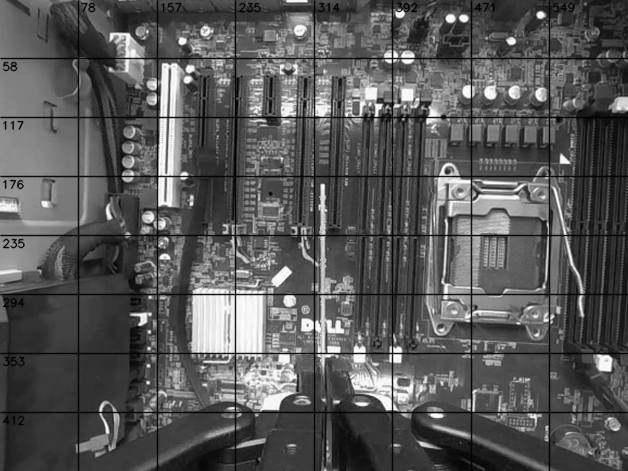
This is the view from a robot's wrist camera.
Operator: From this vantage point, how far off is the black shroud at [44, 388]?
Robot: 6.8 inches.
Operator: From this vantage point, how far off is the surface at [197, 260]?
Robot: 10.5 inches.
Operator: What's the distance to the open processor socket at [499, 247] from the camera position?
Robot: 10.1 inches.
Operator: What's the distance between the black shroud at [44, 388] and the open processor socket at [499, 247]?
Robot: 9.6 inches.
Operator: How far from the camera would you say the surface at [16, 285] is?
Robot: 6.9 inches.
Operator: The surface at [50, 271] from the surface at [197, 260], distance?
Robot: 3.4 inches.
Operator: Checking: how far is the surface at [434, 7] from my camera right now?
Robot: 10.1 inches.
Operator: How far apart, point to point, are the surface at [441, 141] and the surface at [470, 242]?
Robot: 2.5 inches.
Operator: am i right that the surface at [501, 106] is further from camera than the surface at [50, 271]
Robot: Yes.
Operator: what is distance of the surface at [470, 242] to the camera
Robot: 10.1 inches.
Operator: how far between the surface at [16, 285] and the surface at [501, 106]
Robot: 10.6 inches.
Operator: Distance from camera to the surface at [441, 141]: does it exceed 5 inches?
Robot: Yes.
